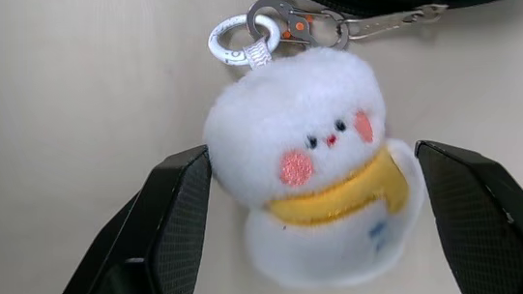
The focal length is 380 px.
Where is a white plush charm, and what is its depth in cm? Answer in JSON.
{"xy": [332, 191], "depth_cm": 9.7}
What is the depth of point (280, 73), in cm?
9.8
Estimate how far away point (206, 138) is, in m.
0.104
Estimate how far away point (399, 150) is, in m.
0.108
